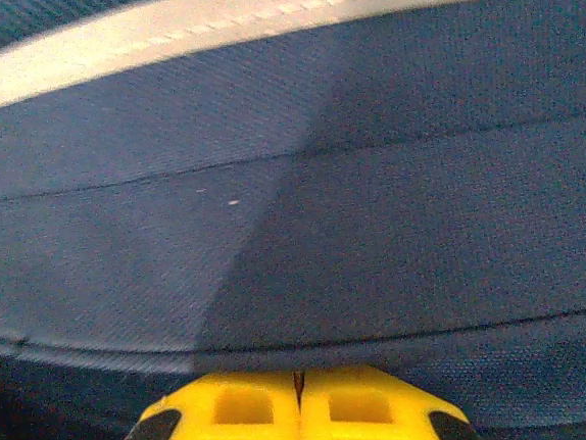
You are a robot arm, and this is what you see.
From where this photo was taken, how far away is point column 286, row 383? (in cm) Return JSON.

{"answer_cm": 7.2}

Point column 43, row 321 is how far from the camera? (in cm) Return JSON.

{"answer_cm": 8.5}

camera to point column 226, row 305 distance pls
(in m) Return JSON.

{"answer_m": 0.077}

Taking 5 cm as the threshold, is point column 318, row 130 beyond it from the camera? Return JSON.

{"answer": true}

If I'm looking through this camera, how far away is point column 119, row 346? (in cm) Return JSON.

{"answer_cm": 7.9}

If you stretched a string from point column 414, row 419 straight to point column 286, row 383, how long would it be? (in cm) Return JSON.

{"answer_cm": 2.3}

